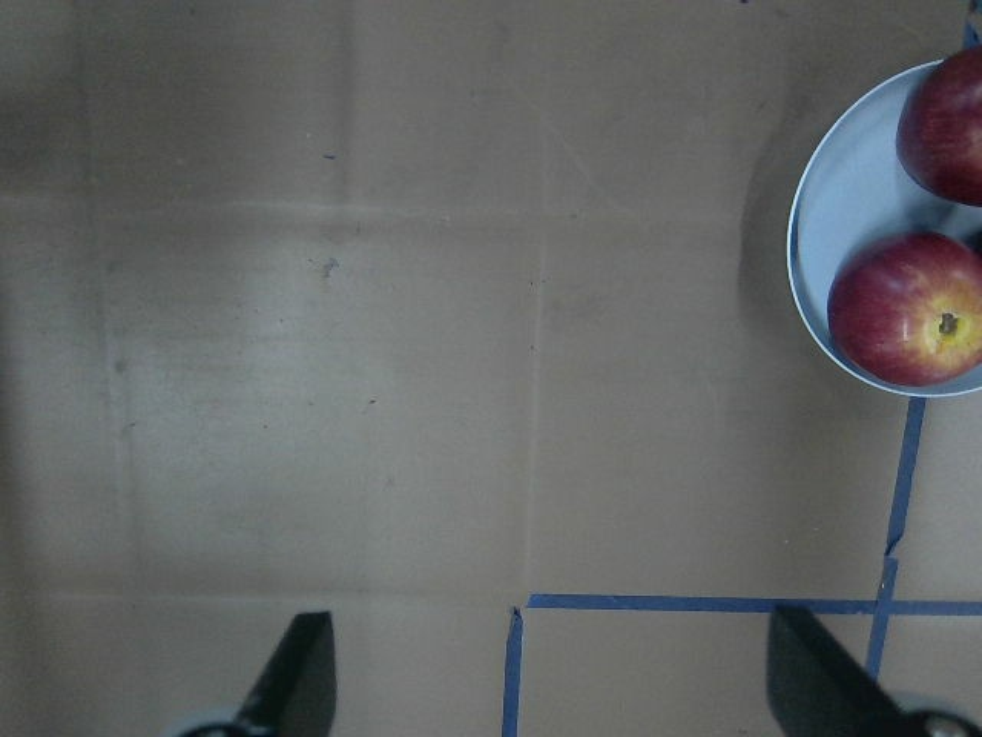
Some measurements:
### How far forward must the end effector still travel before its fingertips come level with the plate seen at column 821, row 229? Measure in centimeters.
Only counting the approach direction, the plate seen at column 821, row 229 is forward of the fingertip plane by 25.2 centimeters.

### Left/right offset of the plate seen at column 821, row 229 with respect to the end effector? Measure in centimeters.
Measured sideways from the fingers, the position of the plate seen at column 821, row 229 is 17.2 centimeters right.

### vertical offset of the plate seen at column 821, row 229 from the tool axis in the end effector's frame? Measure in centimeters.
Measured in the wrist cam image, the plate seen at column 821, row 229's vertical distance from the end effector's aim line is 11.4 centimeters up.

